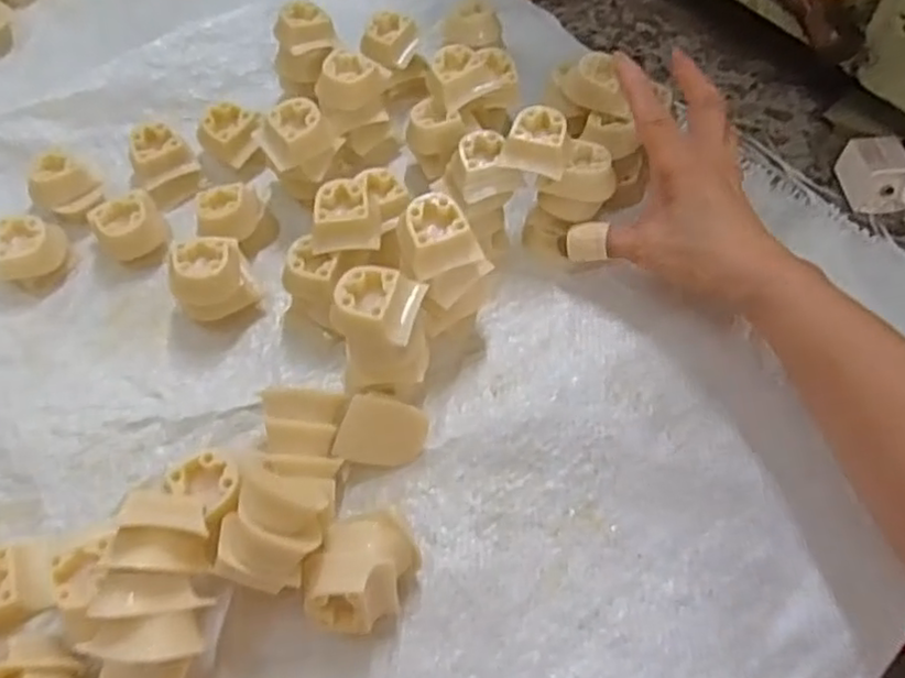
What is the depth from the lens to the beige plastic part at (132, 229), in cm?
45.5
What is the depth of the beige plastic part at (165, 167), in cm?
48.7
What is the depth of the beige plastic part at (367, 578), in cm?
34.7
